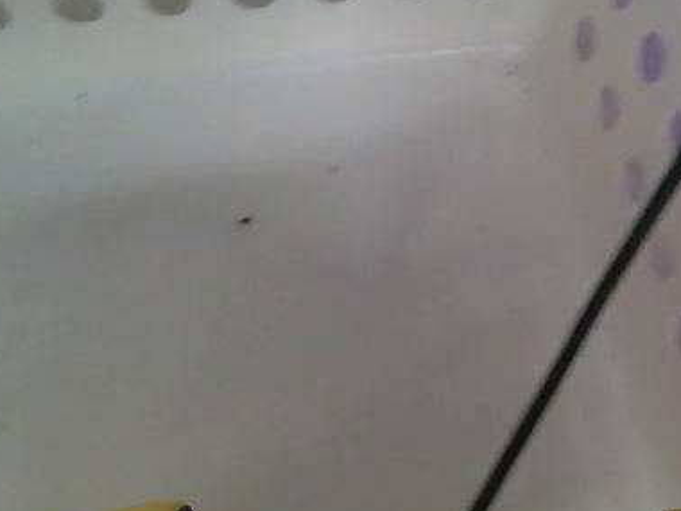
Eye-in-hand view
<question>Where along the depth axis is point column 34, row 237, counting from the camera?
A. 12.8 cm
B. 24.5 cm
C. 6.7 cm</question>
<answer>A</answer>
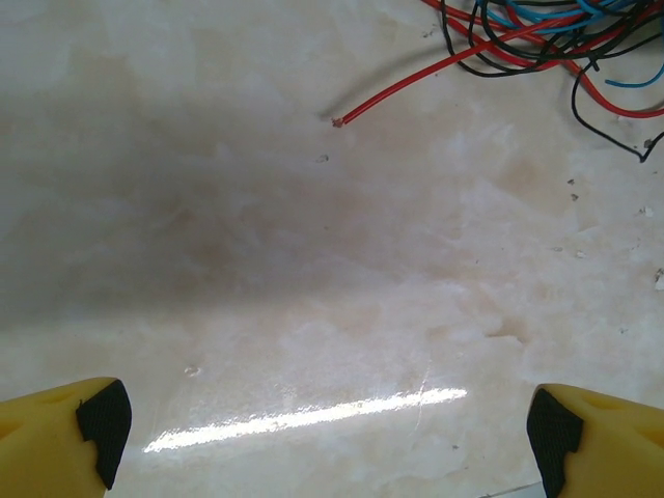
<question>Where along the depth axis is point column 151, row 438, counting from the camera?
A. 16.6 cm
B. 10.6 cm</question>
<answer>A</answer>
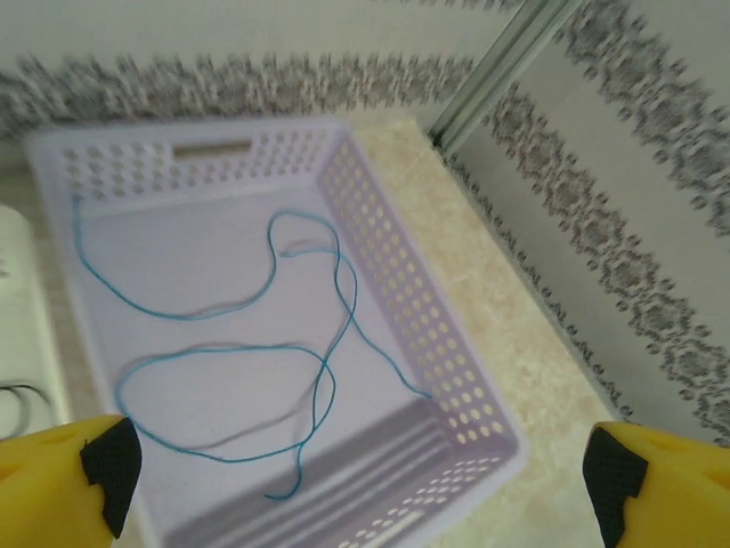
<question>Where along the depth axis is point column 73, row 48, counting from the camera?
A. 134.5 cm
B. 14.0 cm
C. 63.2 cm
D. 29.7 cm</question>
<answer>D</answer>
